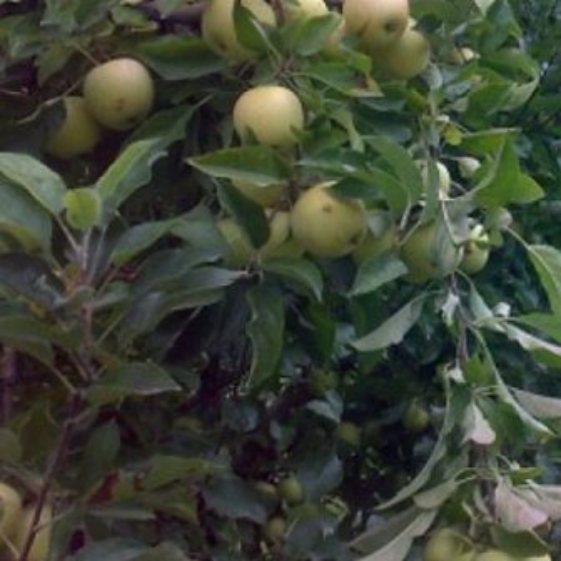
The spot at [381, 116] to the green leaf located at [264, 333], how far? Round it.
~1 ft

Estimate the distance between the camera and the green leaf located at [264, 333]. Round it.
~6 ft

How far away does the spot at [25, 279] sit from the point where this was shot? Round it.
~5 ft

In this picture, how far from the camera is the apple located at [328, 222]? Round it.
~6 ft

what is distance of the spot at [187, 333] to the camera
Round it.
~6 ft

is the camera less than 10 ft away from the spot at [4, 388]
Yes

Depth to the spot at [381, 116], please. Round it.
~6 ft

Could you work out the distance between the spot at [25, 279] and the apple located at [328, 222]? Round it.
~1 ft

